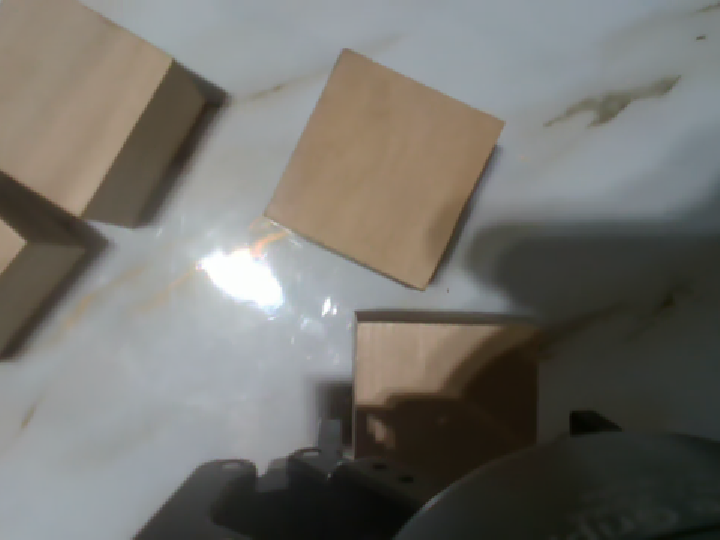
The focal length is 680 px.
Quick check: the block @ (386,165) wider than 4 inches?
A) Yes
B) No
B) No
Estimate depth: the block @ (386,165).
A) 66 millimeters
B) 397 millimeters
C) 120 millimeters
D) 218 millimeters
D) 218 millimeters
